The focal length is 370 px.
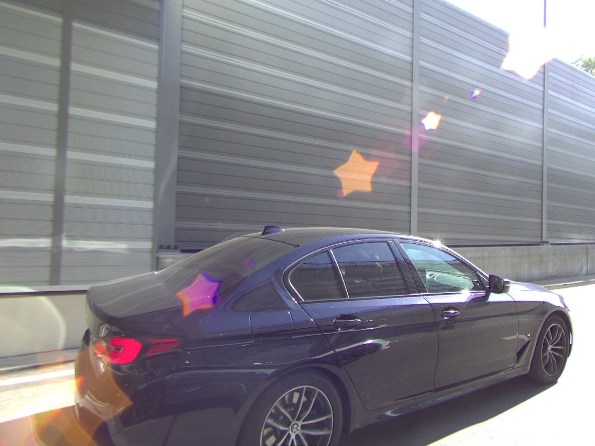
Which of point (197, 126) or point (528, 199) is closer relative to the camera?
point (197, 126)

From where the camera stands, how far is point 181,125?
5313mm

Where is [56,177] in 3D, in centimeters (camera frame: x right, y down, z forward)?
(-278, -51, 421)

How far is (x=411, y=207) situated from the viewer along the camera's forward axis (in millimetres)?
7560

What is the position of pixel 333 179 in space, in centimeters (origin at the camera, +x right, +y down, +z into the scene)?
(64, -76, 665)

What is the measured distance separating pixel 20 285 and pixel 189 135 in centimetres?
274

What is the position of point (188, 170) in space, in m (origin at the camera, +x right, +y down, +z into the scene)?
(-1.60, -0.73, 5.35)

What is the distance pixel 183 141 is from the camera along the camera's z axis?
5.32 m

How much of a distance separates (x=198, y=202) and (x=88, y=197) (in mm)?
1460

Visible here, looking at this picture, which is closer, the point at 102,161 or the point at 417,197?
the point at 102,161

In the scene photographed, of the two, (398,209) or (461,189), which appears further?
(461,189)

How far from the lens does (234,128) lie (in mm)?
5700

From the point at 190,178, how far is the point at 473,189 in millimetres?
6581

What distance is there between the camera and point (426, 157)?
25.8 ft

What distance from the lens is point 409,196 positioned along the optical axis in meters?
7.59

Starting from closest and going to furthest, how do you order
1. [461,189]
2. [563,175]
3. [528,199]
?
[461,189], [528,199], [563,175]

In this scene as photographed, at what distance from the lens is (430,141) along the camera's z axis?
7925 mm

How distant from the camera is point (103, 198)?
4471mm

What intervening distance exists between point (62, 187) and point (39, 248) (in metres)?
0.71

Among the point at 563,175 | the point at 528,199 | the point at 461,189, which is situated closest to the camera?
the point at 461,189

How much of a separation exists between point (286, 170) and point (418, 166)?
10.4ft

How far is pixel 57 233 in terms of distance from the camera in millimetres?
4238

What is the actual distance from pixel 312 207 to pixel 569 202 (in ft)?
29.7
